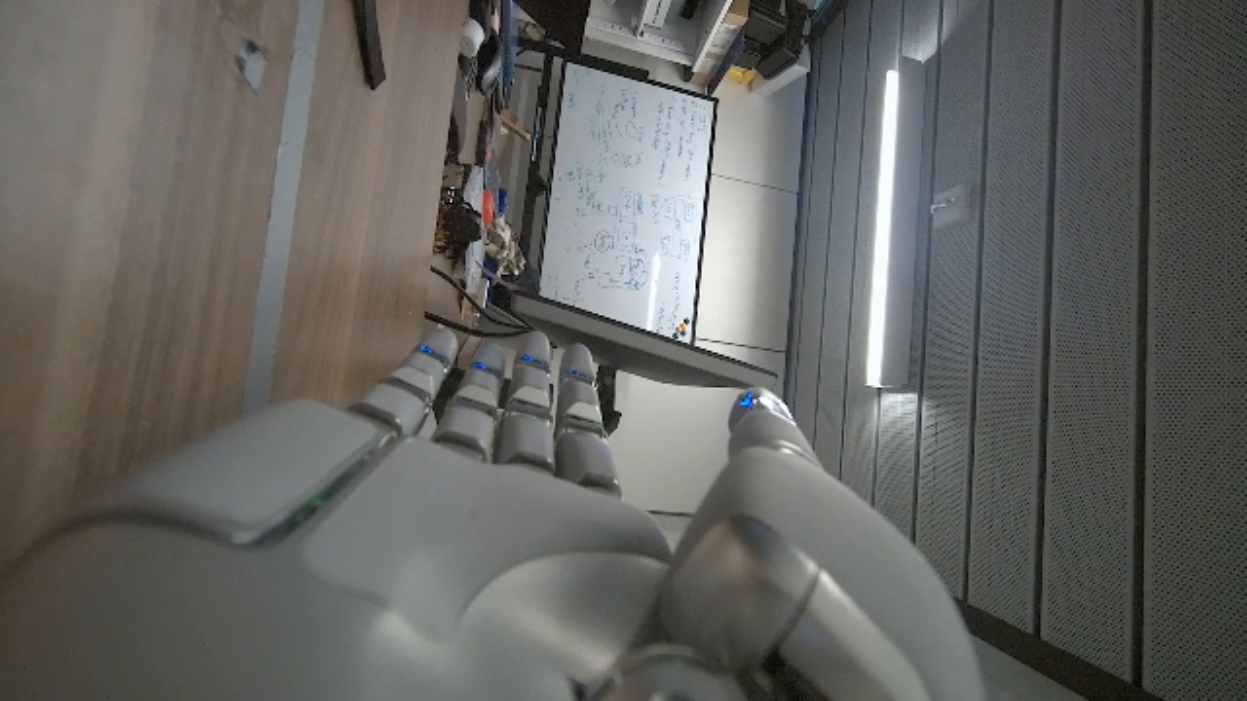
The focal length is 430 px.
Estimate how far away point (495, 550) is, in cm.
6.2
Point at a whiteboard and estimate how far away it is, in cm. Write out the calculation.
Pixel: (624, 195)
Edge pixels: (551, 195), (704, 212)
Apparent span = √((704 − 551)² + (212 − 195)²) = 154 px
Real span ≈ 74.5 cm
Distance = focal length × real span / apparent span = 430 × 74.5 / 154 = 208.0 cm
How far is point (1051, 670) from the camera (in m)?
1.123
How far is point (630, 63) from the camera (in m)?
2.250
